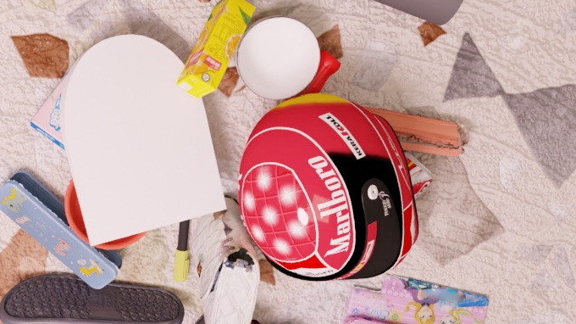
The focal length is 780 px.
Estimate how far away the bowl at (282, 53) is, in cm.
106.4
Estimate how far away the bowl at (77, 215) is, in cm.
110.5
